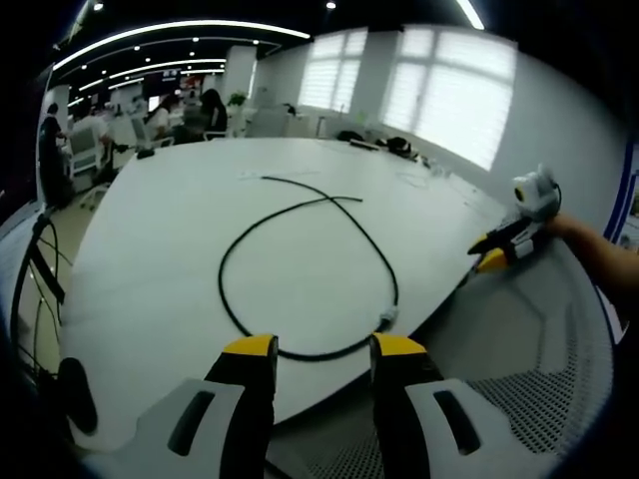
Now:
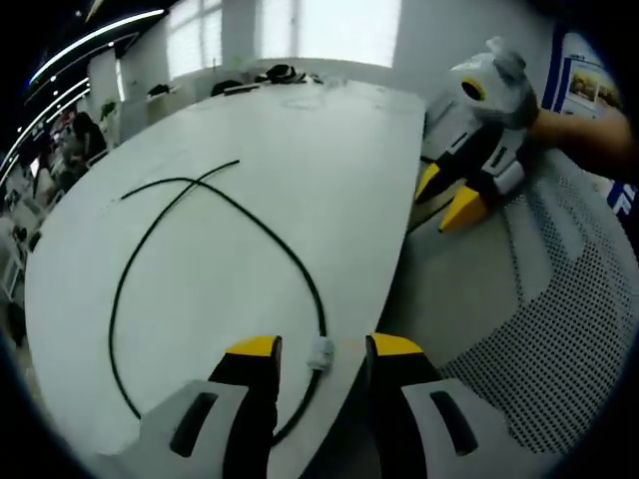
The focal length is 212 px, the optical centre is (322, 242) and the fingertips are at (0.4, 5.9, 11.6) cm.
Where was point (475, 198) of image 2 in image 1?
[501, 254]
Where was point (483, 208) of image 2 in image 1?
[506, 264]
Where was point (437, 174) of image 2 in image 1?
[485, 239]
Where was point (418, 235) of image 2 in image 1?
[465, 287]
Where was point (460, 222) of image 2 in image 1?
[490, 267]
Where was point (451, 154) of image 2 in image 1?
[497, 231]
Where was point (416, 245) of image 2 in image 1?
[461, 294]
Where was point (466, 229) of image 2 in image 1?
[496, 281]
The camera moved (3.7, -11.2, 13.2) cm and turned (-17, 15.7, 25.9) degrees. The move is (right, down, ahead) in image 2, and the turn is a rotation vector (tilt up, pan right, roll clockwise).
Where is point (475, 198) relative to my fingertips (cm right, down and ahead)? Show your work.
Match in image 1: (501, 254)
Lens distortion: too large to triangulate
Estimated depth ≈ 14.2 cm
Right of the camera ≈ 12.9 cm
Down from the camera ≈ -3.7 cm
Offset = (right, down, depth) - fingertips = (12.9, -3.7, 14.2) - (0.4, 5.9, 11.6) = (12.5, -9.6, 2.6) cm
Is that point where the fingertips would close? no
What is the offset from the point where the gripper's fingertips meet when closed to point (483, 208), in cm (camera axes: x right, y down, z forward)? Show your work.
Match in image 1: (506, 264)
Lens distortion: too large to triangulate
Estimated depth ≈ 15.0 cm
Right of the camera ≈ 14.7 cm
Down from the camera ≈ -3.1 cm
Offset = (right, down, depth) - fingertips = (14.7, -3.1, 15.0) - (0.4, 5.9, 11.6) = (14.3, -9.0, 3.4) cm
Is that point where the fingertips would close? no
